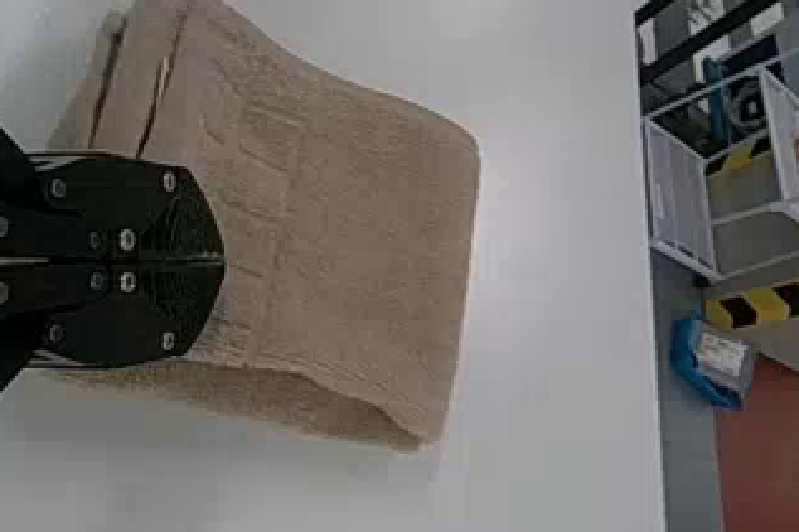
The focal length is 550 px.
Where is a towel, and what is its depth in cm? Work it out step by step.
Location: (336, 172)
Edge pixels: (220, 411), (296, 59)
Apparent size = sqrt((296 - 220)**2 + (411 - 59)**2) = 360 px
Real size ~ 17.0 cm
Distance from the camera = focal length * real size / apparent size = 550 * 17.0 / 360 = 26.0 cm
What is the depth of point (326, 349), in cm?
25.1
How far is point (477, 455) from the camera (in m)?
0.310
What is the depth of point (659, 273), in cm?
196.0
